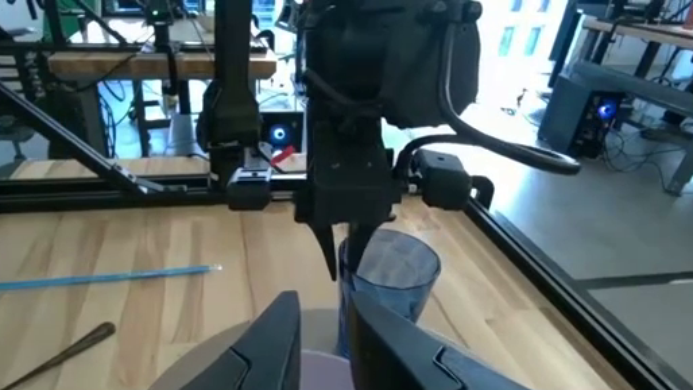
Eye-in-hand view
[request] What direction, left or right, puts the gripper in line with the blue straw?
[reply] Left
[request] How much does the wrist need to advance for the fingertips to be even with the blue straw?
[reply] 394 mm
